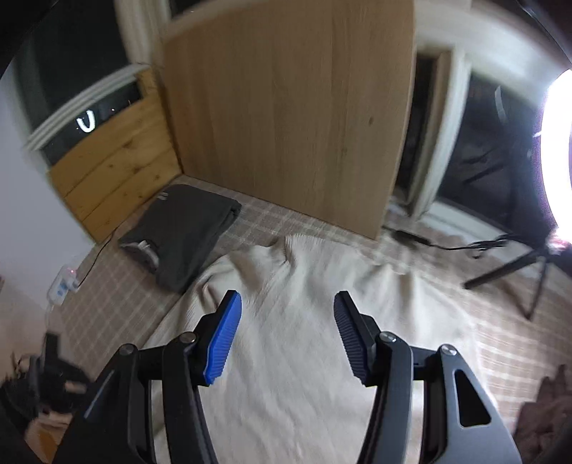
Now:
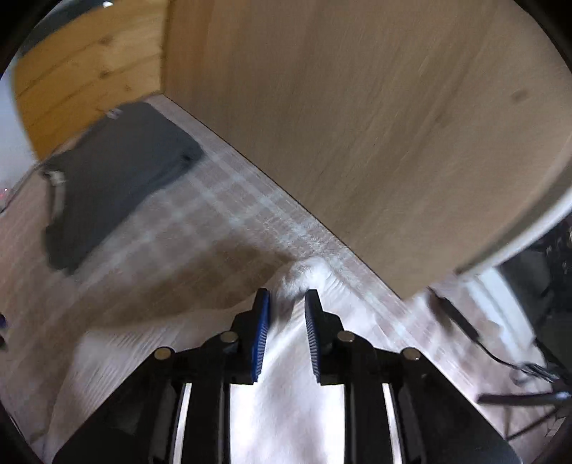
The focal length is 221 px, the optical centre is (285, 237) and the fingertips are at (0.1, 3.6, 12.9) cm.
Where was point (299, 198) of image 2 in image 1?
[301, 211]
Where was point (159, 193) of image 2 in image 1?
[226, 233]
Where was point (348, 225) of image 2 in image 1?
[329, 213]
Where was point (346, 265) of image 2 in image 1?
[336, 233]
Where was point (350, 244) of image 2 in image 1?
[334, 222]
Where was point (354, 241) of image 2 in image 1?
[335, 220]
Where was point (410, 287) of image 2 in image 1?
[373, 230]
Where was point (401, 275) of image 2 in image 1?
[364, 224]
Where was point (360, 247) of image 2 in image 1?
[339, 221]
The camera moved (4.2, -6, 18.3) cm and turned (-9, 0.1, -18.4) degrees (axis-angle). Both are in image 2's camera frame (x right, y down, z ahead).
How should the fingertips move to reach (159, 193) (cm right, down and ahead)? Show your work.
In image 1: (226, 233)
Lens distortion: too large to triangulate
Depth ≈ 22.2 cm
Right of the camera ≈ -14.5 cm
Down from the camera ≈ -5.0 cm
Offset = (right, down, depth) - fingertips = (-14.5, -5.0, 22.2) - (0.1, 3.6, 12.9) = (-14.6, -8.6, 9.3) cm
Would the fingertips close on that exact spot? no
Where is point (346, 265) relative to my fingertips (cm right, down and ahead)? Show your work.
In image 1: (336, 233)
Lens distortion: small
With the camera's turn undone = (336, 233) rotated by (9, -0.1, 18.4) degrees = (340, 215)
Parallax in y = 215 - 265 = -50 px
Pixels from centre = 215 - 237 = -22 px
Depth = (focal length × move down - pixels from centre × move ahead) / parallax = (221 × (-6) - (-22) × 18.3) / (-50) = (-1326 - (-402.6)) / (-50) = -923.4 / (-50) = 18.5 cm
Right of the camera ≈ 5.3 cm
Down from the camera ≈ 2.4 cm
Offset = (right, down, depth) - fingertips = (5.3, 2.4, 18.5) - (0.1, 3.6, 12.9) = (5.2, -1.2, 5.6) cm
Would the fingertips close on that exact spot? no
